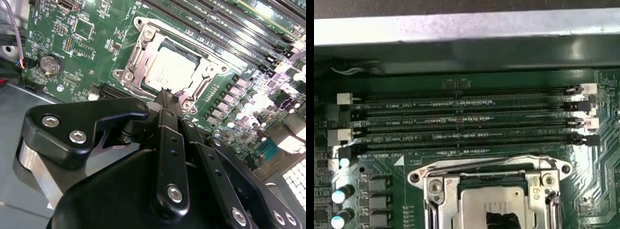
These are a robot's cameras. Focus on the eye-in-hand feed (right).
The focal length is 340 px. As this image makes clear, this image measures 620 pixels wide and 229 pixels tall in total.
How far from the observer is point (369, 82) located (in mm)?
211

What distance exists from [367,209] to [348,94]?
7.1 centimetres

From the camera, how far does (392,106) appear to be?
0.21 m

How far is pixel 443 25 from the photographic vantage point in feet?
0.21

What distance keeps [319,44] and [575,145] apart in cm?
17.8

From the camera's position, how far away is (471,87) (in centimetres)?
21.1

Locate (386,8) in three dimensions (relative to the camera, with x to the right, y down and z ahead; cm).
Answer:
(-1.5, -2.0, 6.3)

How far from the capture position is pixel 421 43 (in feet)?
0.22

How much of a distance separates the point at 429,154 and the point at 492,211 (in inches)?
2.02

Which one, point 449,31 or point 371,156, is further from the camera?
point 371,156

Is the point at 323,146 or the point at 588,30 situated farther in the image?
the point at 323,146

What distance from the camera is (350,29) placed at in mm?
64

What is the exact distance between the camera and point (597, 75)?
213mm

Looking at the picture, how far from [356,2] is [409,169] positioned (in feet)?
0.52

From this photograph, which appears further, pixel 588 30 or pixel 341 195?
pixel 341 195

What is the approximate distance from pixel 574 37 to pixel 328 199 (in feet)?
0.63

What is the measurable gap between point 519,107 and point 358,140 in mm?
100

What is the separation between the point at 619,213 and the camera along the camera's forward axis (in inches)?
8.44

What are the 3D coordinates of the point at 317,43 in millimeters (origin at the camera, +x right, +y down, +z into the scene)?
(-28, -13, 64)

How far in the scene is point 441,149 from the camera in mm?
212

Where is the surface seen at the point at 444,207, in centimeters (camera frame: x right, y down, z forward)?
(-1.3, 5.5, 20.7)
